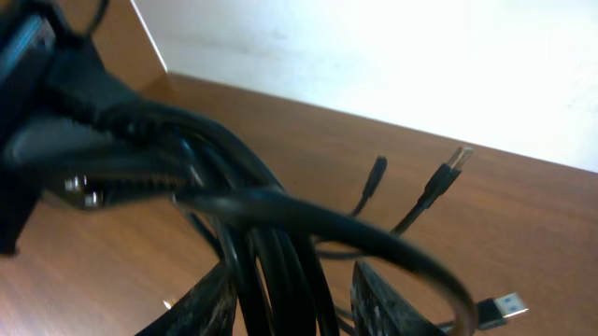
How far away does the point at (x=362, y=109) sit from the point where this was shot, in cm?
69.0 cm
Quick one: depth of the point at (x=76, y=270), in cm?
53.9 cm
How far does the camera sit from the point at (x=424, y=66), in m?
0.543 m
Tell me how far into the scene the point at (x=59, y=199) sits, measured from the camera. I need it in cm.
12.5 cm
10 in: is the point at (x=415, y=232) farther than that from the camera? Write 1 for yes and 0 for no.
1
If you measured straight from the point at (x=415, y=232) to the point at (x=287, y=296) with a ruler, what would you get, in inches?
17.8 in
